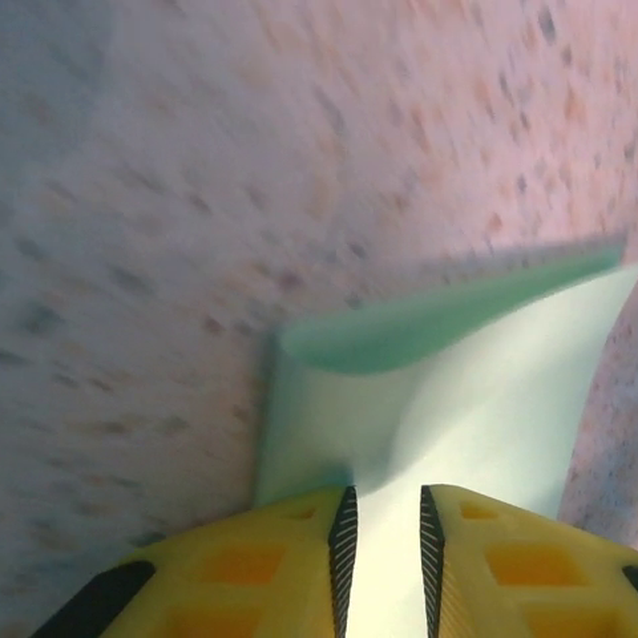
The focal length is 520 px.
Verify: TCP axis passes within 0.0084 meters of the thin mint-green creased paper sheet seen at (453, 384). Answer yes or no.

No.

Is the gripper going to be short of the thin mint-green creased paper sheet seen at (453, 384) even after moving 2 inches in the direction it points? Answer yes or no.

No.

